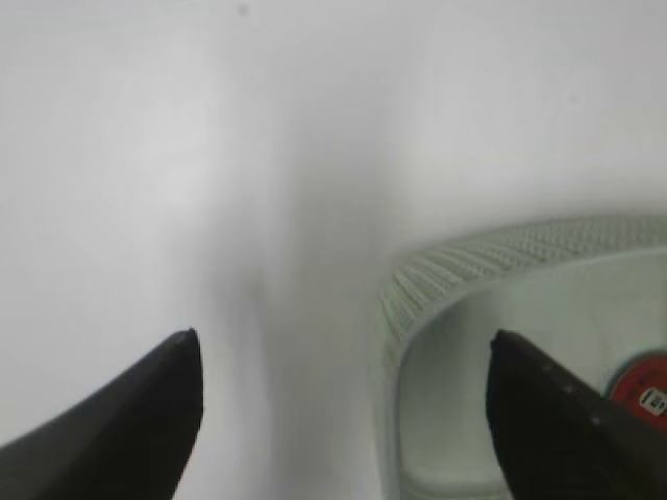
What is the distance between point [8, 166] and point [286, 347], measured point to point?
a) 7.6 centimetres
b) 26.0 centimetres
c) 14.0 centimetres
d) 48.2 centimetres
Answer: c) 14.0 centimetres
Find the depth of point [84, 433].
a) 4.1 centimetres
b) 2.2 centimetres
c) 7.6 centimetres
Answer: c) 7.6 centimetres
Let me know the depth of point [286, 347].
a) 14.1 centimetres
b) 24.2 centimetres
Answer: b) 24.2 centimetres
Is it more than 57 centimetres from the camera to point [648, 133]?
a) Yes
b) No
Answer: b) No
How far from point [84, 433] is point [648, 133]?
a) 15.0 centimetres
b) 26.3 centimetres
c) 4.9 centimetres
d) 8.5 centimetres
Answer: b) 26.3 centimetres
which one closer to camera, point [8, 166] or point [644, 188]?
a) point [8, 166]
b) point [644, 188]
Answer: a) point [8, 166]
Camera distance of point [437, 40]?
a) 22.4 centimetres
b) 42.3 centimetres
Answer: a) 22.4 centimetres
